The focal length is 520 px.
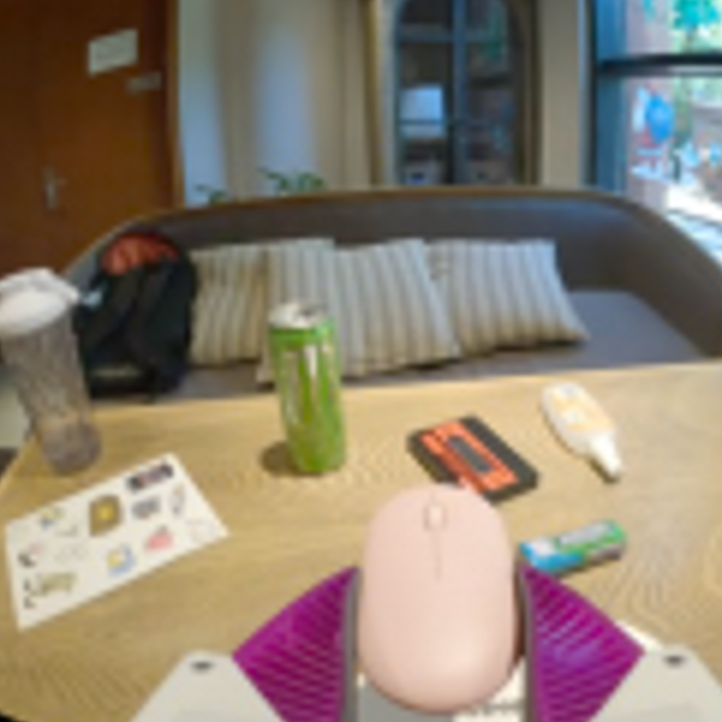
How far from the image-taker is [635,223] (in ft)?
4.60

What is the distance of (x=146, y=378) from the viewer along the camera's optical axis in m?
1.16

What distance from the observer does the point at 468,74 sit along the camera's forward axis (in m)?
2.46

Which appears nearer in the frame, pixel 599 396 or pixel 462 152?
pixel 599 396

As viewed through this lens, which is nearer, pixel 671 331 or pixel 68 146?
pixel 671 331

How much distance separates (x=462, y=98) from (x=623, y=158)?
910mm

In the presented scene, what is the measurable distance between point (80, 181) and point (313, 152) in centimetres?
148.7

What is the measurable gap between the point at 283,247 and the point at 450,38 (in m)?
1.81

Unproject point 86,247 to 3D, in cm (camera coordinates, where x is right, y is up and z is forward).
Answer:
(-176.4, 71.8, 293.2)

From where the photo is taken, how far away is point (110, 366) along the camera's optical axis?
1168 mm

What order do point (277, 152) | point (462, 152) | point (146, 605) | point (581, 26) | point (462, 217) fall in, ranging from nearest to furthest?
point (146, 605)
point (462, 217)
point (581, 26)
point (462, 152)
point (277, 152)

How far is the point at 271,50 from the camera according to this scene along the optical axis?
256.6cm

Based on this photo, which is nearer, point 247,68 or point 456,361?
point 456,361

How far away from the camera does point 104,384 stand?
45.84 inches

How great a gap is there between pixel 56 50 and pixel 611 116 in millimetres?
3250

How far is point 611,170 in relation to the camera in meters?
2.13

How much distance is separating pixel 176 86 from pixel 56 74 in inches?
36.19

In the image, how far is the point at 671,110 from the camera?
64.54 inches

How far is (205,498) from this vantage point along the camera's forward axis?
18.10 inches

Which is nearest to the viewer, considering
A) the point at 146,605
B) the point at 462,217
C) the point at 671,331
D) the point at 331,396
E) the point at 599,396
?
the point at 146,605

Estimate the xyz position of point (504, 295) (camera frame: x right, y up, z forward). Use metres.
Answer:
(0.344, 0.162, 1.229)

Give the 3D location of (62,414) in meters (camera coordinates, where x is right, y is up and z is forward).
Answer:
(-0.316, -0.053, 0.480)

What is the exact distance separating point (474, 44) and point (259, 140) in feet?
4.29
